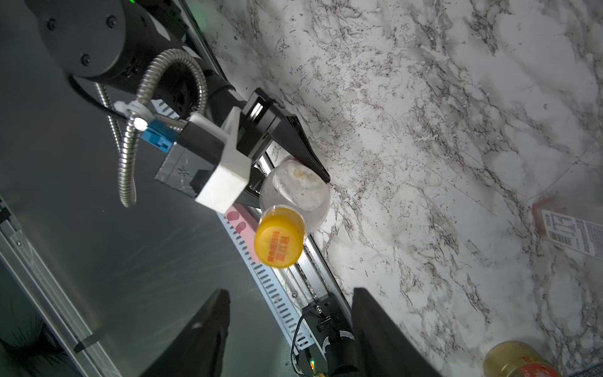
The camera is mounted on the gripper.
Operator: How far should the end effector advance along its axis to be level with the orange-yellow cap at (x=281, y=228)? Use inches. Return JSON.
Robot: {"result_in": 1.2}
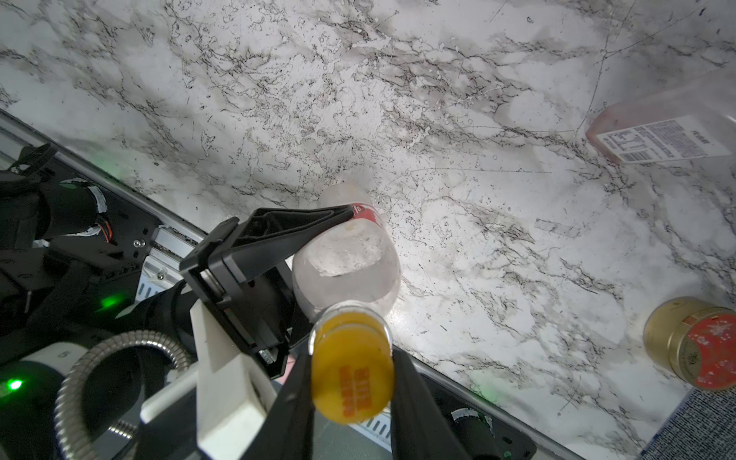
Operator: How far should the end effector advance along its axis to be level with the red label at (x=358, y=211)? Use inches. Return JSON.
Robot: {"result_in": 3.8}
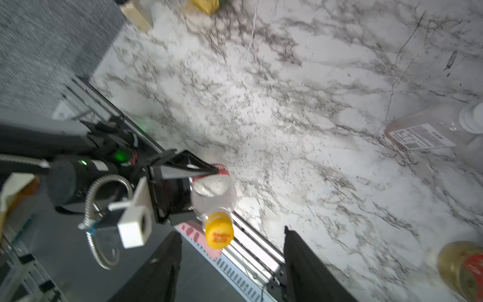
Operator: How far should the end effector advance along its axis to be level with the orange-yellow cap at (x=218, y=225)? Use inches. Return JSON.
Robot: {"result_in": 2.7}
